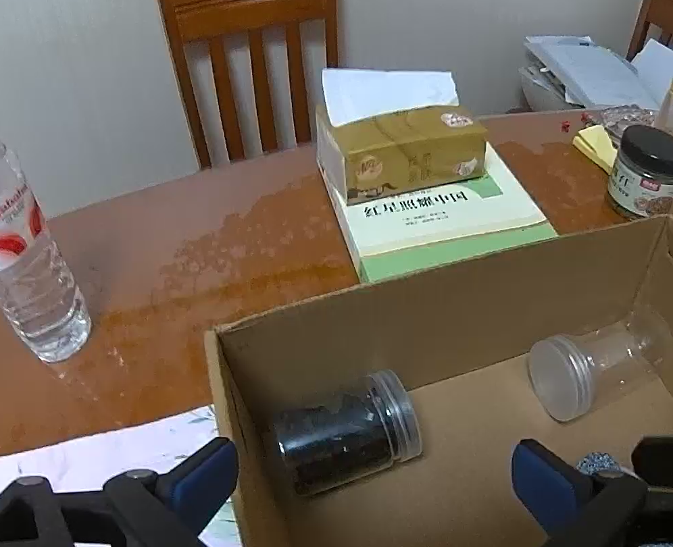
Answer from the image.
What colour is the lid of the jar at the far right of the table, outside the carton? Black
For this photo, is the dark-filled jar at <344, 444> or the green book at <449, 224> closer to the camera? The dark-filled jar is nearer.
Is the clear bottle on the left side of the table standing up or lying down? Standing upright
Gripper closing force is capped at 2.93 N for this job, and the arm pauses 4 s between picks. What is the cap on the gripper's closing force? 2.93 N
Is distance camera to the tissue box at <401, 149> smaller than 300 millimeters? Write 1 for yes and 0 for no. 0
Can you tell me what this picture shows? A robot gripper's view of a wooden table with an open cardboard box holding plastic jars, alongside a water bottle, a pack of tissues and a book.
